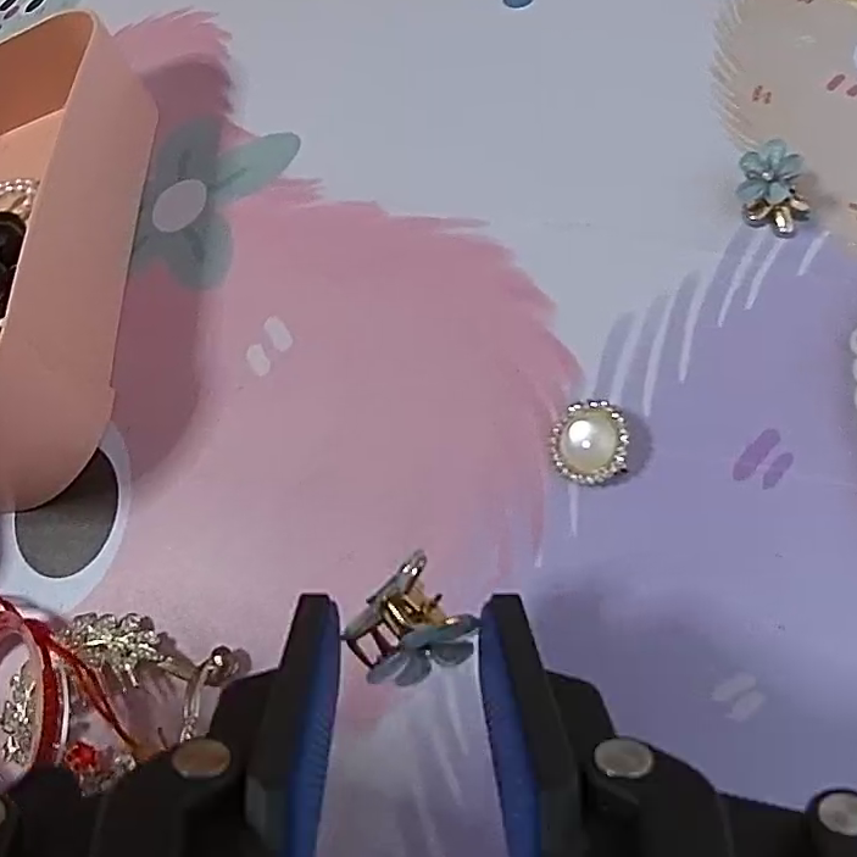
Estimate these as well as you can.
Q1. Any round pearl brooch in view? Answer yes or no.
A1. yes

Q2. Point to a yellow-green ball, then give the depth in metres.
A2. not in frame

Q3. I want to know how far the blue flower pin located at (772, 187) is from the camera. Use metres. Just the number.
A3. 0.170

